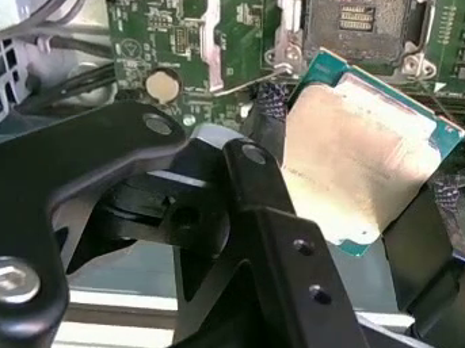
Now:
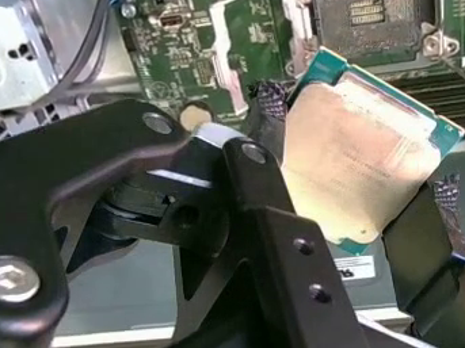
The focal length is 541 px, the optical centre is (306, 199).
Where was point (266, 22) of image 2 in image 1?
[255, 5]
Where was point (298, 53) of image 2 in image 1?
[282, 43]
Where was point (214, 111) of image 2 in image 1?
[183, 83]
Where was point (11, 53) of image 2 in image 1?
out of view
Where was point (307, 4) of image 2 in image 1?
out of view
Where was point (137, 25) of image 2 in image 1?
out of view
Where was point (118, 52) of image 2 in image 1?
out of view
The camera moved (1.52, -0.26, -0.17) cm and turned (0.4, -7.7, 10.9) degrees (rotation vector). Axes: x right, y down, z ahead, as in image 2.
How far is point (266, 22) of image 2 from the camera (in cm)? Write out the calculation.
Same point in image 1: (255, 5)
Lens distortion: small
Corrected for the turn = (255, 5) rotated by (-0.4, 7.7, -10.9) degrees = (292, 17)
Disparity in x = 292 − 266 = 26 px
Pixels from centre = 292 − 306 = -14 px
Depth = (focal length × move right − pixels from centre × move ahead) / disparity = (541 × 1.52 − (-14) × (-0.17)) / 26 = (822.32 − 2.38) / 26 = 819.94 / 26 = 31.5 cm
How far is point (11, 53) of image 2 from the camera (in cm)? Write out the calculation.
Same point in image 1: out of view, so can't triangulate
Depth by eye ≈ 23.8 cm
